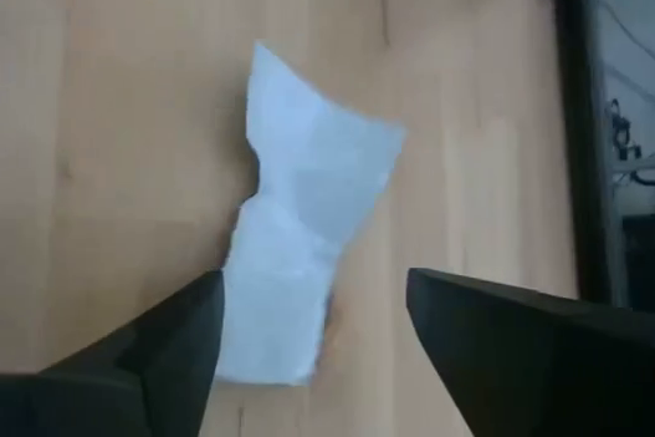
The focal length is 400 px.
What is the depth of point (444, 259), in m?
0.20
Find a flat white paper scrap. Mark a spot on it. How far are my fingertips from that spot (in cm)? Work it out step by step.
Where the fingertips would meet: pixel (315, 284), depth: about 10.9 cm
Flat white paper scrap: pixel (300, 269), depth: about 14.8 cm
Ahead = object depth - fingertip depth = 14.8 - 10.9 = 3.9 cm
Right of the fingertips: about -0.2 cm
Down from the fingertips: about 0.1 cm
Straight-line distance = sqrt(ahead^2 + right^2 + down^2) = sqrt(3.9^2 + (-0.2)^2 + 0.1^2) = 3.9 cm
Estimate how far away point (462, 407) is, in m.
0.08
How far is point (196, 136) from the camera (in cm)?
13.7
